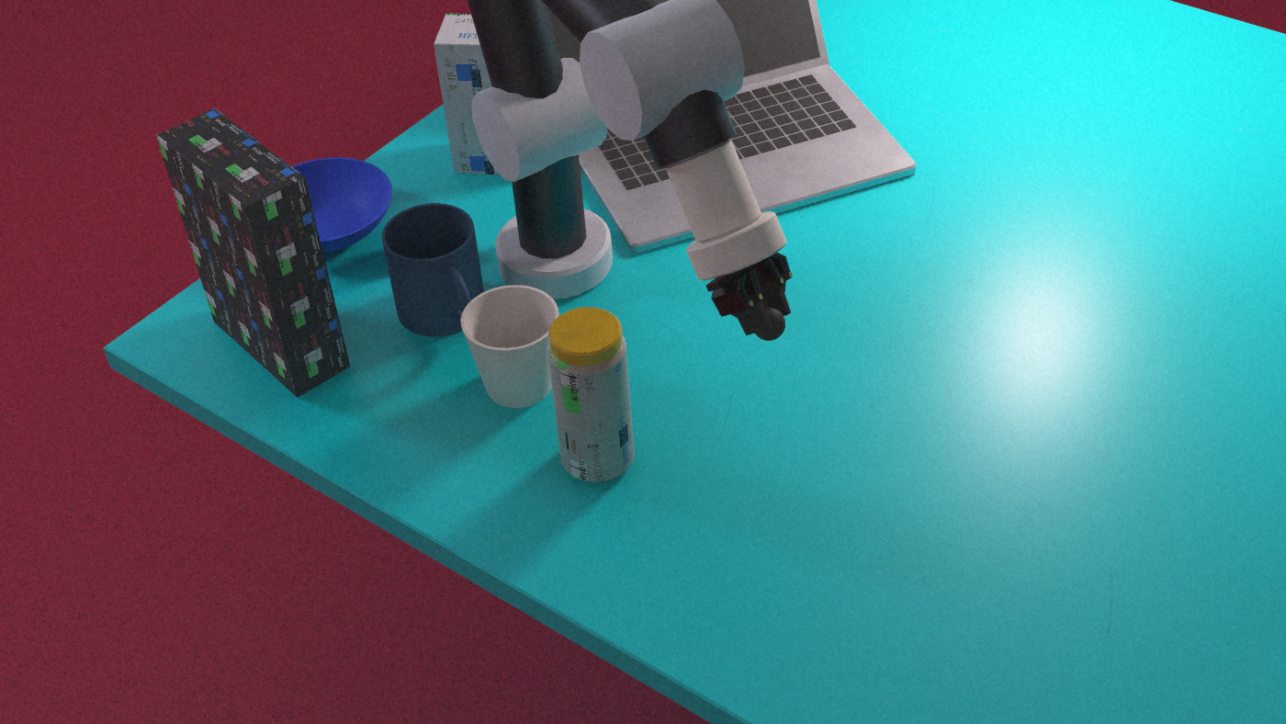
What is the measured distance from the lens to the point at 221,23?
10.306 ft

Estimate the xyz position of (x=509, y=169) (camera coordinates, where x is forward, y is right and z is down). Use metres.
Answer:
(1.478, -0.122, -0.176)

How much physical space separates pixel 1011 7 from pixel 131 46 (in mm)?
1850

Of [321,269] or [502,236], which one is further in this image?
[502,236]

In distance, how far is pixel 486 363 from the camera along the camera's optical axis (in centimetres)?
142.3

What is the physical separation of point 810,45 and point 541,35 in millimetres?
478

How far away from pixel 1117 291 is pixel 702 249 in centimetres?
50.7

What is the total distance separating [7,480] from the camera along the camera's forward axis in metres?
2.269

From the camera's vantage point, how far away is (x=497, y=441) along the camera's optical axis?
1.435 metres

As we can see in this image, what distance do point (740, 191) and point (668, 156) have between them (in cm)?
6.2

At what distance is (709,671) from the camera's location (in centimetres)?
124.4

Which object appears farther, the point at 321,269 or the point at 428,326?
the point at 428,326

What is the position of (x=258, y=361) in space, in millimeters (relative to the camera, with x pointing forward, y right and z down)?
(1524, -362, 0)

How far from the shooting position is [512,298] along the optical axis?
1.467m

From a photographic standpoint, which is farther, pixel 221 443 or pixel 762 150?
pixel 221 443

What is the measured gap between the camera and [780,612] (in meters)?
1.282

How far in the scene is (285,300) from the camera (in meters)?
1.419
